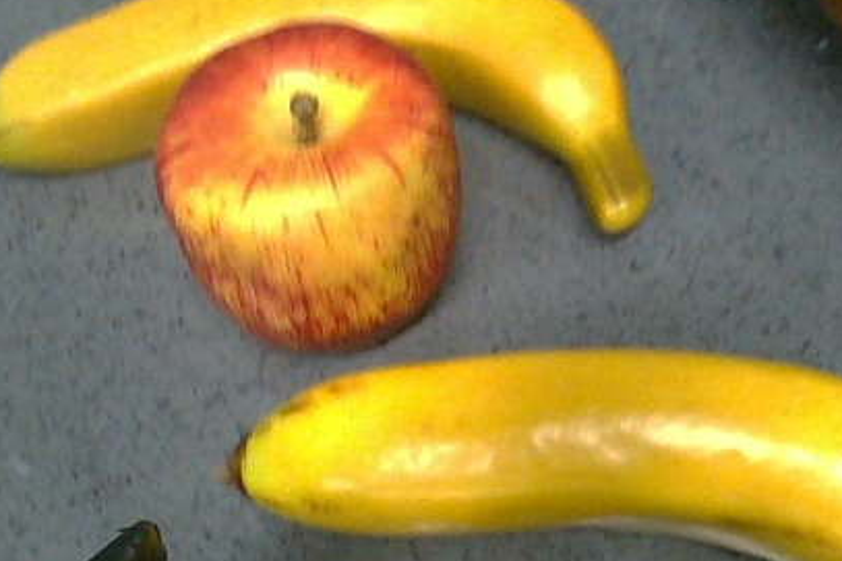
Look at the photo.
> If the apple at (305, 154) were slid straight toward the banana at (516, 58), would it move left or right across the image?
right
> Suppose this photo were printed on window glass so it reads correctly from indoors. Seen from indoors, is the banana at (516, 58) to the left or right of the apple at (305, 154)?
right
